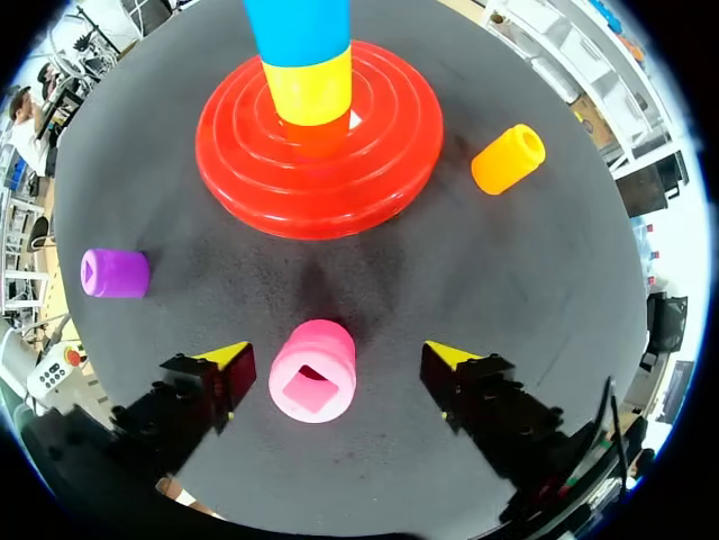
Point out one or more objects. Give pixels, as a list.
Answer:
- pink cylinder (312,372)

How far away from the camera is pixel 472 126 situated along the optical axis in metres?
0.148

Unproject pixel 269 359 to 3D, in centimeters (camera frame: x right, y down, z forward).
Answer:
(-4.8, 6.0, 13.4)

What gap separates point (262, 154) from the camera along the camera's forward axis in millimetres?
119

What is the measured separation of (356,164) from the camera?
12.0cm

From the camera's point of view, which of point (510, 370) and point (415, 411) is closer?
point (510, 370)

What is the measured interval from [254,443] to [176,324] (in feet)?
0.343

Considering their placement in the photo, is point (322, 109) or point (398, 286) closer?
point (322, 109)

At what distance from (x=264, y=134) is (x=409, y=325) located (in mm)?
144

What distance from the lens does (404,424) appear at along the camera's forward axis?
13.1cm

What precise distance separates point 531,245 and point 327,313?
0.523ft

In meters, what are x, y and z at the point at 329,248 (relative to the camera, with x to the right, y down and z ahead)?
(-0.009, -0.009, 0.139)

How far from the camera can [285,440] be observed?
12.9 cm

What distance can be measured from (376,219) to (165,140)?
199mm

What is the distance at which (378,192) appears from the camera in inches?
4.70

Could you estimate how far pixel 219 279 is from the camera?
137 mm

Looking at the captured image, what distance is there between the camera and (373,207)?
120mm

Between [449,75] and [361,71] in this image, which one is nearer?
[361,71]
